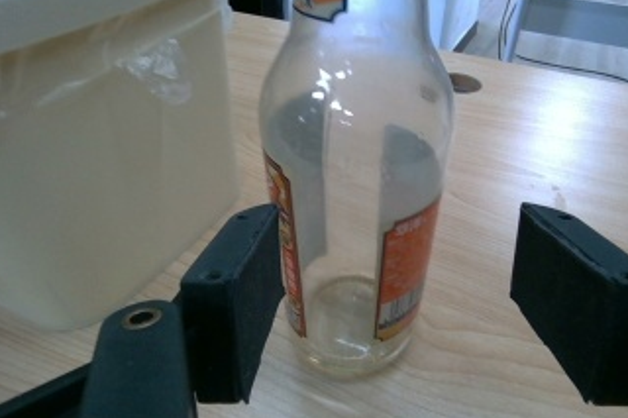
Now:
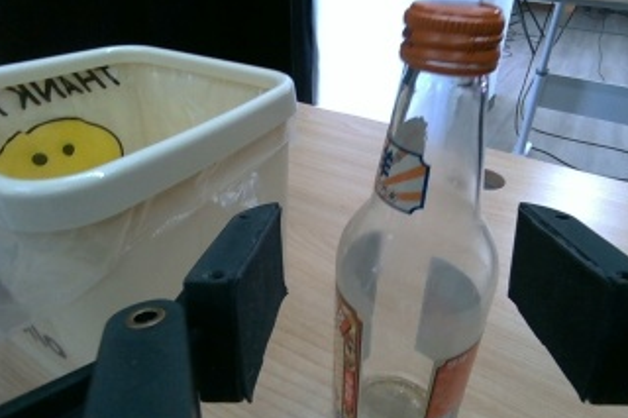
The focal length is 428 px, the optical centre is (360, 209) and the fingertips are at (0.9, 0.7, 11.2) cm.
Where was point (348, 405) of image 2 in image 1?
[293, 293]
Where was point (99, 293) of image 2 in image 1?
out of view
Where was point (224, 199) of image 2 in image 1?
[134, 65]
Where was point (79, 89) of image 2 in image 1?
out of view
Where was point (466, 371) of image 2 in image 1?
[423, 244]
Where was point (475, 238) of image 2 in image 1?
[420, 64]
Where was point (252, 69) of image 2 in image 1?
out of view
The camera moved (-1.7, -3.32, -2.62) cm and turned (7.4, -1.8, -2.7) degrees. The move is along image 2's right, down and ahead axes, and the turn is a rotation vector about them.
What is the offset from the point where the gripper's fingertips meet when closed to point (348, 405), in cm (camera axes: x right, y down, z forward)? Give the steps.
Same point in image 1: (293, 293)
Lens distortion: small
Without the rotation = (293, 293) rotated by (-7.4, 1.8, 2.7) degrees = (299, 349)
Parallax in y = 349 - 405 = -56 px
Pixels from centre = 349 - 209 = 140 px
Depth = (focal length × move down - pixels from centre × move ahead) / parallax = (428 × (-3.32) - 140 × (-2.62)) / (-56) = (-1420.96 - (-366.8)) / (-56) = -1054.16 / (-56) = 18.8 cm
Right of the camera = (x - centre x) × depth / focal length = (348 - 360) × 18.8 / 428 = -0.5 cm
Down from the camera = (y - centre y) × depth / focal length = (405 - 209) × 18.8 / 428 = 8.6 cm
From the fingertips = (right, down, depth) - fingertips = (-0.5, 8.6, 18.8) - (0.9, 0.7, 11.2) = (-1.4, 7.9, 7.6) cm
Would the fingertips close on that exact spot? no
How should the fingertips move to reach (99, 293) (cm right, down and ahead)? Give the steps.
Same point in image 1: out of view, so can't triangulate
Depth by eye ≈ 17.3 cm
Right of the camera ≈ -10.7 cm
Down from the camera ≈ 3.4 cm
From the fingertips = (right, down, depth) - fingertips = (-10.7, 3.4, 17.3) - (0.9, 0.7, 11.2) = (-11.6, 2.7, 6.1) cm
Would the fingertips close on that exact spot? no
